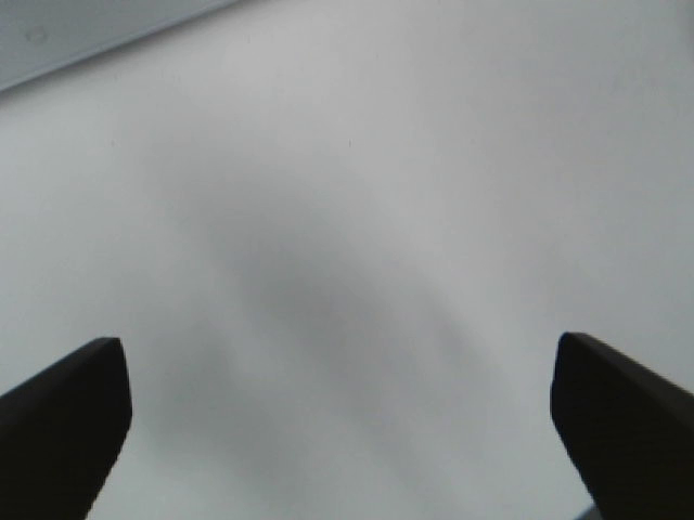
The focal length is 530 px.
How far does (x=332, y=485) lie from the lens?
0.23 metres

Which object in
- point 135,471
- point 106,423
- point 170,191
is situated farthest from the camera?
point 170,191

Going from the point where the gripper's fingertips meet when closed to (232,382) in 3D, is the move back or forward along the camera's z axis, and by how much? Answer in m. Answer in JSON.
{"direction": "forward", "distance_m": 0.120}

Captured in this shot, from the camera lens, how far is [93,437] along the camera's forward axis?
10.4cm

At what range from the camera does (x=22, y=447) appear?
0.08 meters

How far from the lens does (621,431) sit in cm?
9.7

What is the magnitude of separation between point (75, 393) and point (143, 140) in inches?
7.00

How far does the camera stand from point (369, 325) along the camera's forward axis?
0.841 feet

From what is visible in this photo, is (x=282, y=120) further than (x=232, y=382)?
Yes

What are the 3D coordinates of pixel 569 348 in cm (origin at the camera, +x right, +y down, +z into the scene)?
(4.8, 2.4, 11.4)

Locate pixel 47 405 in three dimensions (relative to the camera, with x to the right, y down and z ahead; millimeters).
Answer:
(-49, 28, 89)

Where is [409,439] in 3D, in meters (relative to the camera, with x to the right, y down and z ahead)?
(0.029, 0.092, 0.243)

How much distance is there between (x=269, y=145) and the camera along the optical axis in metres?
0.27

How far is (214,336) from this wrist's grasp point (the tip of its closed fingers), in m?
0.14

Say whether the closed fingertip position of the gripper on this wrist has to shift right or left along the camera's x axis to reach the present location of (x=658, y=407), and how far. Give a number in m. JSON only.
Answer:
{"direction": "right", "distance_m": 0.051}

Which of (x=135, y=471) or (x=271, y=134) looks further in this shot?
(x=271, y=134)

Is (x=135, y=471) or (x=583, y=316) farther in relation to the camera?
(x=583, y=316)

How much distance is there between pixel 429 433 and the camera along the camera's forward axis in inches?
9.64

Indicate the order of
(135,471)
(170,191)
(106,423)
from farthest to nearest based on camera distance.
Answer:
(170,191) > (135,471) > (106,423)

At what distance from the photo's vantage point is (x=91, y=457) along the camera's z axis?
0.10 metres

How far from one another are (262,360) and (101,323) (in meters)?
0.07

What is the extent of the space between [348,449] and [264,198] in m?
0.12

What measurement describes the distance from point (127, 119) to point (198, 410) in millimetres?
136

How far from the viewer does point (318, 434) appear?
0.783 feet

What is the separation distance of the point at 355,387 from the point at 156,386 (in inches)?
3.46

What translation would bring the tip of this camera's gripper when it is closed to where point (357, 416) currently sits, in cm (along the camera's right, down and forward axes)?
(0.6, 5.0, 12.2)

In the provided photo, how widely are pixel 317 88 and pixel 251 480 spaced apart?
18.9cm
